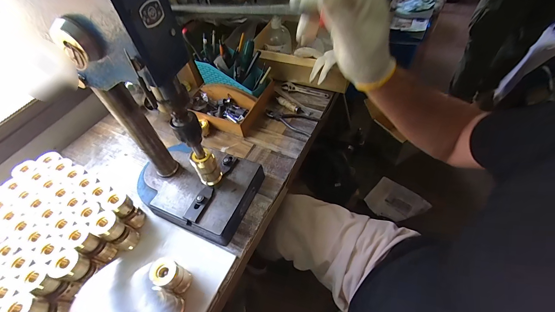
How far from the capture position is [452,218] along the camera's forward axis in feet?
3.863

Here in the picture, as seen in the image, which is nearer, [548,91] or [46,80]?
[46,80]

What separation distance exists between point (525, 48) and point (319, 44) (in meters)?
1.388

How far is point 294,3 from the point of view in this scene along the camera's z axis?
0.287 m

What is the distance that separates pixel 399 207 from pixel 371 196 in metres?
0.138

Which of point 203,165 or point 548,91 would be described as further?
point 548,91

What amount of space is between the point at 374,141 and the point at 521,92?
0.851 m

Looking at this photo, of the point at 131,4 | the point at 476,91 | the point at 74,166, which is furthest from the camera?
the point at 476,91

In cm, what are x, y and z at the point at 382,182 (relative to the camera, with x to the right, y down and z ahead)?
(55.3, 14.2, 131.8)

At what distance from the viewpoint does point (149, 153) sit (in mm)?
482

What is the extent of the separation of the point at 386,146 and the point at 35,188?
1370mm

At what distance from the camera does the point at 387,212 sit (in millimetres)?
1232

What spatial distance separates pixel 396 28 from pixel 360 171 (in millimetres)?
1103

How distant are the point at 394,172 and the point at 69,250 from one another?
134.5 centimetres

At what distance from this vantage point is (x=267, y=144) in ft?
2.114

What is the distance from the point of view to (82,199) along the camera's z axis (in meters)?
0.466

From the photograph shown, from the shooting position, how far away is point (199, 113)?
660 millimetres

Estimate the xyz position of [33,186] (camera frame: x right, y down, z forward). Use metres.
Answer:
(-0.480, 0.059, 0.490)

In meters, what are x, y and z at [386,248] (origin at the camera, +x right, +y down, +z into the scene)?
(0.243, 0.207, 0.557)

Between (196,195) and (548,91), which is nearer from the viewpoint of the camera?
(196,195)

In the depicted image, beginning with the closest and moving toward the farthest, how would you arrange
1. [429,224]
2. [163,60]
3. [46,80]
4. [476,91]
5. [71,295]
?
[163,60]
[71,295]
[46,80]
[429,224]
[476,91]

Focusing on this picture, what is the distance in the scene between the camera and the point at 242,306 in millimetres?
1019

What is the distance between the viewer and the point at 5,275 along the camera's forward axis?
388 mm
